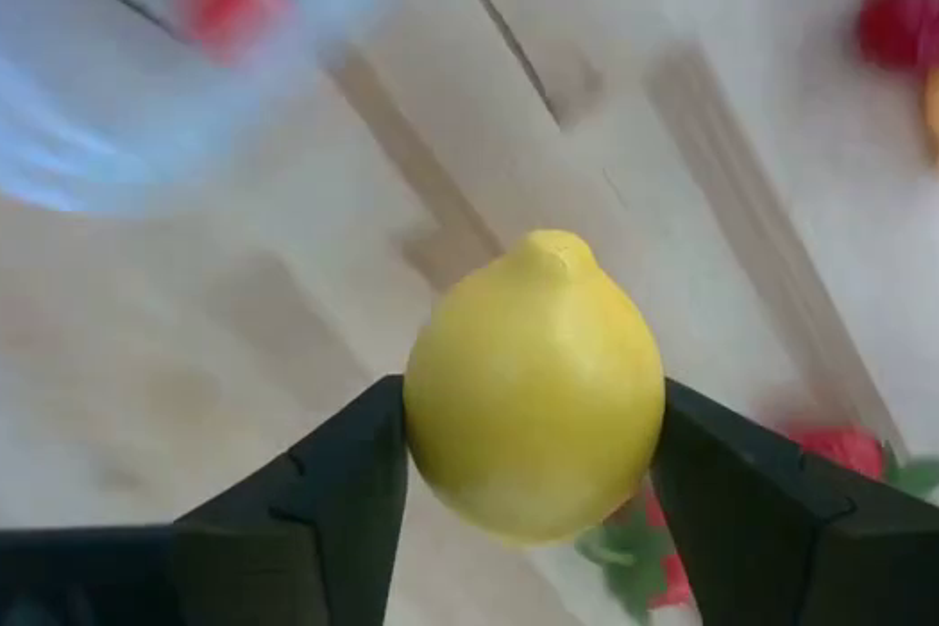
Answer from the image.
[request] If a cord tied at the lens exactly reached the red strawberry @ <914, 11>, would it be too short for the small yellow lemon @ <533, 374>? Format: JSON
[reply] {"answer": "no"}
[request] If your gaze crosses the photo side to side and lands on the red strawberry @ <914, 11> later than the small yellow lemon @ <533, 374>, which edge is it heading toward, left or right? Format: JSON
[reply] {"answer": "right"}
[request] Which is horizontally closer to the image's left edge, the small yellow lemon @ <533, 374> or the red strawberry @ <914, 11>? Format: JSON
[reply] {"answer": "the small yellow lemon"}
[request] If you slide a sheet of paper up over the printed photo from its bottom edge, which of the small yellow lemon @ <533, 374> or the red strawberry @ <914, 11> gets hidden first? Format: JSON
[reply] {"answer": "the small yellow lemon"}
